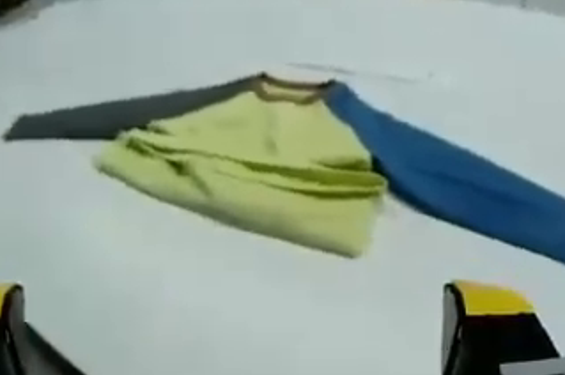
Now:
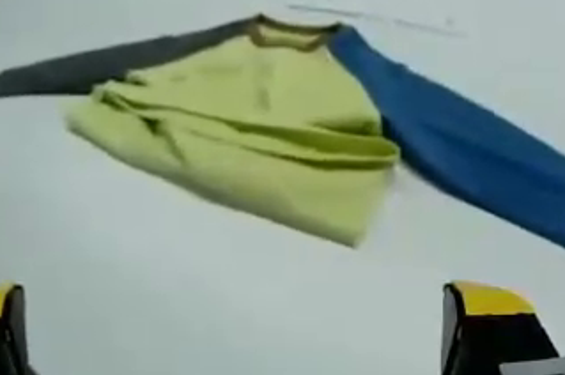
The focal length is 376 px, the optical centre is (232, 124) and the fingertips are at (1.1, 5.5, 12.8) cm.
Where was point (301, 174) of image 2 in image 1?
[305, 202]
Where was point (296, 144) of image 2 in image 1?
[299, 179]
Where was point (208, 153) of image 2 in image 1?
[226, 187]
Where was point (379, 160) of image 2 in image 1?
[369, 189]
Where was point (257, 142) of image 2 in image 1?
[267, 178]
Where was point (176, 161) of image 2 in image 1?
[200, 195]
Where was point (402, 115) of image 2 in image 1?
[389, 154]
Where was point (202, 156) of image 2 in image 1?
[221, 190]
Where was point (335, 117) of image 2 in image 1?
[332, 157]
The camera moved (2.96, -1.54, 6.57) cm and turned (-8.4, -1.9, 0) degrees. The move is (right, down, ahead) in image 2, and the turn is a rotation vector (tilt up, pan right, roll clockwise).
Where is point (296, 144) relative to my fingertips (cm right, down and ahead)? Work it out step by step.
In image 1: (299, 179)
Lens distortion: too large to triangulate
Depth ≈ 31.6 cm
Right of the camera = (x - centre x) · depth / focal length = (296 - 232) · 31.6 / 376 = 5.4 cm
Down from the camera = (y - centre y) · depth / focal length = (144 - 124) · 31.6 / 376 = 1.7 cm
From the fingertips = (right, down, depth) - fingertips = (5.4, 1.7, 31.6) - (1.1, 5.5, 12.8) = (4.3, -3.8, 18.8) cm
Between the fingers? no
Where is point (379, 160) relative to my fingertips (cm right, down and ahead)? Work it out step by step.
In image 1: (369, 189)
Lens distortion: too large to triangulate
Depth ≈ 28.3 cm
Right of the camera ≈ 11.7 cm
Down from the camera ≈ 2.8 cm
From the fingertips = (right, down, depth) - fingertips = (11.7, 2.8, 28.3) - (1.1, 5.5, 12.8) = (10.6, -2.7, 15.5) cm
Between the fingers? no
